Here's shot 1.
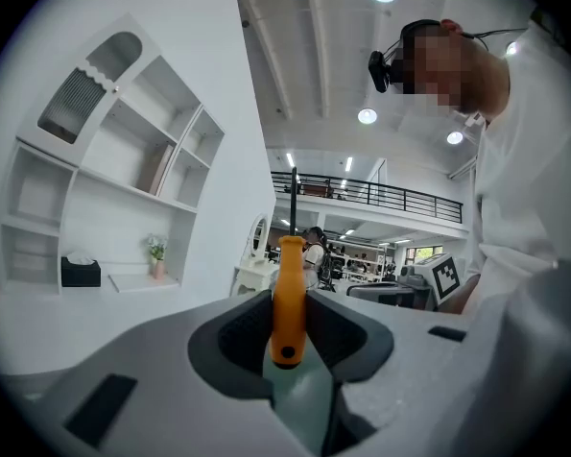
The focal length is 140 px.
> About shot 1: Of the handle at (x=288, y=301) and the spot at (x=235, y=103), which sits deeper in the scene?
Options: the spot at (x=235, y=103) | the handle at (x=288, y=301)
the spot at (x=235, y=103)
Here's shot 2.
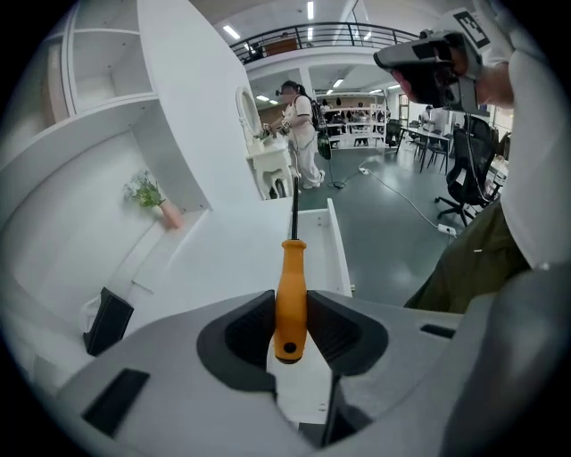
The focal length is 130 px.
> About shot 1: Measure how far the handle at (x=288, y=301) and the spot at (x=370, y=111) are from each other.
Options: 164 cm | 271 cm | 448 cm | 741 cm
448 cm
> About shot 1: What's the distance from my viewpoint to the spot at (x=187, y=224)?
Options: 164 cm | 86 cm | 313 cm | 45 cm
86 cm
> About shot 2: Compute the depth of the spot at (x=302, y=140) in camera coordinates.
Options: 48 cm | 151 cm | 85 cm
151 cm
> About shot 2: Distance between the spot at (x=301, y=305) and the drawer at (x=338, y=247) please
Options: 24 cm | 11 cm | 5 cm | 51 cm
24 cm
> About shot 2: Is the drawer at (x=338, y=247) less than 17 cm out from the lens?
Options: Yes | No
No
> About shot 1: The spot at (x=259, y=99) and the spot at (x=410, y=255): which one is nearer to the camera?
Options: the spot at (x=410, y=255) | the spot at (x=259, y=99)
the spot at (x=259, y=99)
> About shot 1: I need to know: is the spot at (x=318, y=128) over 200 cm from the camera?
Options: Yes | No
Yes
